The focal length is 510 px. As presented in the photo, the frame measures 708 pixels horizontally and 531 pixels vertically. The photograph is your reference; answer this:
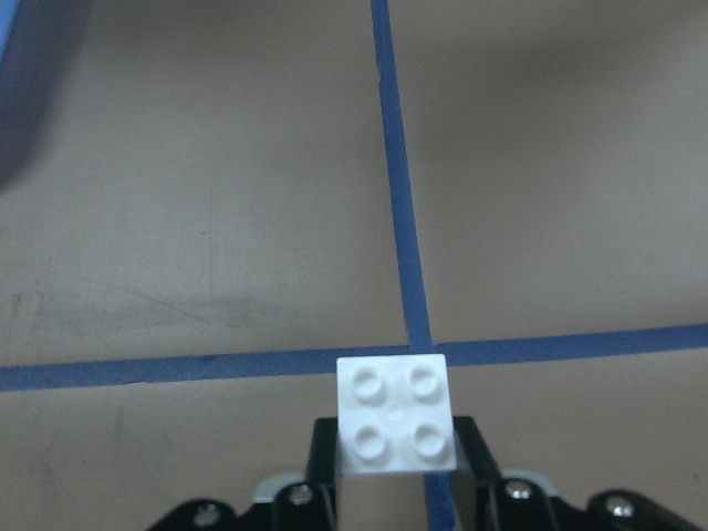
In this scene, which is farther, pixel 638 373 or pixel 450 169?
pixel 450 169

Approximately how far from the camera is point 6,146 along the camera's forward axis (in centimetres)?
25.6

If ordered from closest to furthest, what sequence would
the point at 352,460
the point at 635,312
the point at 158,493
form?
the point at 352,460
the point at 158,493
the point at 635,312

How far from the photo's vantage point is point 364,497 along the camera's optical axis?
0.186 meters

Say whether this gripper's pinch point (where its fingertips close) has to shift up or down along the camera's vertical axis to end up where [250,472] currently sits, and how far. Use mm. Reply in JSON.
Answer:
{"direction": "down", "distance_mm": 19}

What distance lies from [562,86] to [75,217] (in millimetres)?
253

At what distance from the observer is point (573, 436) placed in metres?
0.196

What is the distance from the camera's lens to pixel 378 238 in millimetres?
234

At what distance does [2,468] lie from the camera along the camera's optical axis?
191 millimetres

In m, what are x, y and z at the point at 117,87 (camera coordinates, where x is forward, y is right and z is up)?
(0.274, -0.127, 0.095)

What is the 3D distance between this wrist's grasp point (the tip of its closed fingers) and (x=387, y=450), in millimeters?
24

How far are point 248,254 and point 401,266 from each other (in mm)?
68

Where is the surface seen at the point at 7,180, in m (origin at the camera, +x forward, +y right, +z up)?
(0.248, -0.169, 0.041)

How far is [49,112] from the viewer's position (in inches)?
10.47

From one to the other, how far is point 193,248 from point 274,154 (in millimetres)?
62

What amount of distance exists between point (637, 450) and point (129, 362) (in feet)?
0.659

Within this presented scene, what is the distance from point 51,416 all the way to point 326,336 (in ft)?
0.365

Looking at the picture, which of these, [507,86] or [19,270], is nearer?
[19,270]

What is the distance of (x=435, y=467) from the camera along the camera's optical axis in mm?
137

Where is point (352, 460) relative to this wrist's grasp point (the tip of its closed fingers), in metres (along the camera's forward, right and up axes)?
(-0.024, -0.013, 0.006)

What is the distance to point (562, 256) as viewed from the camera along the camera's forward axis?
0.229 metres

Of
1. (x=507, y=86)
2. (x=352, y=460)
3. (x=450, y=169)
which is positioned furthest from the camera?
(x=507, y=86)

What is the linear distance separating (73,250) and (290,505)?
6.91 inches

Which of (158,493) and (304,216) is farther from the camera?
(304,216)

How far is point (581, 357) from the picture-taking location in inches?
8.23

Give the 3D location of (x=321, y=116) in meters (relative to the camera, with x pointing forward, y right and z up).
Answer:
(0.265, -0.018, 0.077)

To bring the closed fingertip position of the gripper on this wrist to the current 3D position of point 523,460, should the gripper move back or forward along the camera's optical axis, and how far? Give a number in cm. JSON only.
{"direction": "forward", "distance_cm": 3.2}
